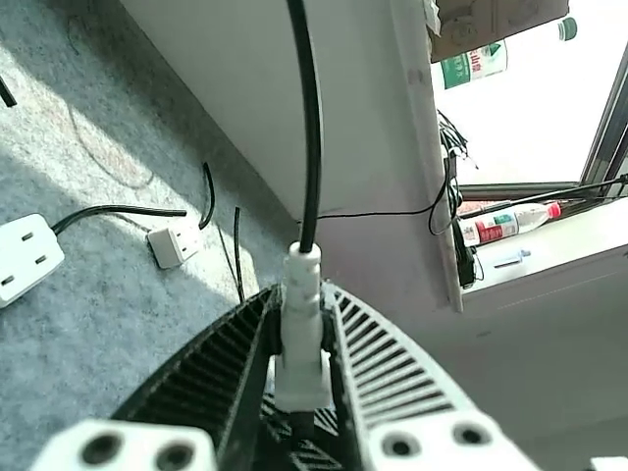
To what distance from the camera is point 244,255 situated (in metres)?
0.497

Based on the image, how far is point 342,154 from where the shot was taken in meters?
0.634

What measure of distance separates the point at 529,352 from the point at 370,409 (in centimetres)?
150.3

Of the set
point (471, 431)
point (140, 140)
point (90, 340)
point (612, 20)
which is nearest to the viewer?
point (471, 431)

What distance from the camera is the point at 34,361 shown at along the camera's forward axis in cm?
20.4

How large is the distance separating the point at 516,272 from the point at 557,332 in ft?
0.875

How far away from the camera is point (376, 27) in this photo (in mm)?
461

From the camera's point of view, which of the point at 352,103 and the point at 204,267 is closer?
the point at 204,267

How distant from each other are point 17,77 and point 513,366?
1.506 m

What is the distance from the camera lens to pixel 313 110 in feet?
0.363

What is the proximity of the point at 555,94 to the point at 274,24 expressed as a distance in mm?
867

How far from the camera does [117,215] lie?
0.301m

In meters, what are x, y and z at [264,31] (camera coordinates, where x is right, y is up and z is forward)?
(-0.051, 0.208, 0.455)

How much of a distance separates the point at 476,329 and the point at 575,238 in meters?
0.382

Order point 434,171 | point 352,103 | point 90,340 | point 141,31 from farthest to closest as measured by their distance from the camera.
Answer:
point 434,171 → point 352,103 → point 141,31 → point 90,340

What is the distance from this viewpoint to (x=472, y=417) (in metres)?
0.077

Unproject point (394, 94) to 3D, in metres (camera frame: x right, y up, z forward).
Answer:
(0.099, 0.172, 0.544)

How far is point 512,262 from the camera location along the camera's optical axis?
1280 mm

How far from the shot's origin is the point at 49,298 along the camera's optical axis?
8.90 inches

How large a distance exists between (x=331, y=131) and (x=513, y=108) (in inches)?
27.50

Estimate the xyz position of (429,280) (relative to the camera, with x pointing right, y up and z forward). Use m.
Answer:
(0.276, -0.108, 1.060)

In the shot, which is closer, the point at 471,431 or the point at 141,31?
the point at 471,431

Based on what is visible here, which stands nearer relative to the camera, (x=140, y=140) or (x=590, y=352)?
(x=140, y=140)
